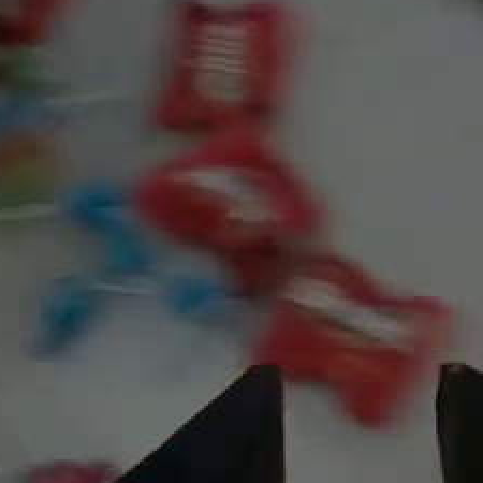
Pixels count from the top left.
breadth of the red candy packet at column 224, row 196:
6.0 centimeters
